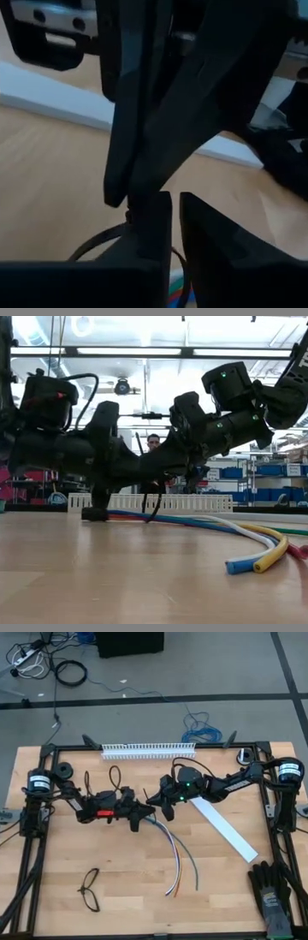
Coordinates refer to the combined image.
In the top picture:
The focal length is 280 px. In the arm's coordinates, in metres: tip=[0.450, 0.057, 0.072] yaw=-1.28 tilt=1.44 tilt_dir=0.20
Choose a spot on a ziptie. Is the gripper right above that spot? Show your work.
Ziptie: pixel (100, 242)
Going straight down, the gripper lands at: (95, 297)
Offset right in the image: about -0.009 m
Offset up in the image: about 0.020 m
Image right, in the arm's axes = (cos(yaw), sin(yaw)) = (cos(-1.28), sin(-1.28)) = (0.287, -0.958)
Image up, in the arm's axes = (-sin(yaw), cos(yaw)) = (0.958, 0.287)
Move = offset right * image right + offset up * image up = -0.009 * (0.287, -0.958) + 0.020 * (0.958, 0.287) = (0.017, 0.014) m
Target = tip + move = (0.450, 0.057) + (0.017, 0.014) = (0.467, 0.071) m
Length of the move = sqrt(0.017^2 + 0.014^2) = 0.022 m
Lined up (within 0.02 m)? 0.022 >= 0.02, so no
